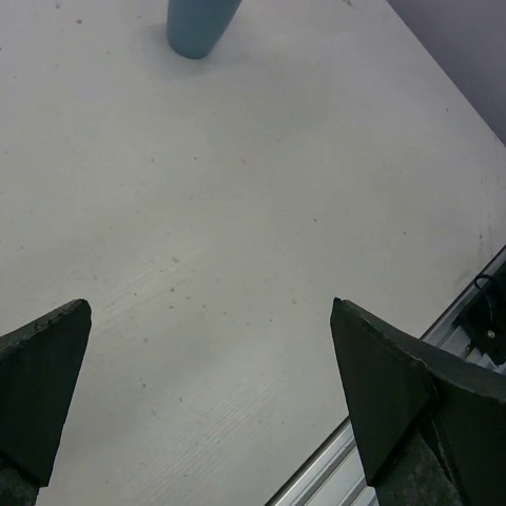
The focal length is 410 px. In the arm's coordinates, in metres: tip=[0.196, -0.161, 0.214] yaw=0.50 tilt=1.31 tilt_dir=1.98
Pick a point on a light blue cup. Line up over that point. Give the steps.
Light blue cup: pixel (197, 23)
Spot straight below the gripper: (125, 393)
Gap right in the picture ≈ 0.026 m
Gap up in the picture ≈ 0.362 m
Picture right, in the arm's axes = (cos(yaw), sin(yaw)) = (cos(0.50), sin(0.50)) = (0.878, 0.479)
Picture up, in the arm's axes = (-sin(yaw), cos(yaw)) = (-0.479, 0.878)
Move = gap right · picture right + gap up · picture up = 0.026 · (0.878, 0.479) + 0.362 · (-0.479, 0.878) = (-0.151, 0.330) m
New position = tip + move = (0.196, -0.161) + (-0.151, 0.330) = (0.045, 0.169) m
Length of the move = √((-0.151)² + 0.330²) = 0.363 m
Already lined up (within 0.02 m)? 0.363 ≥ 0.02, so no
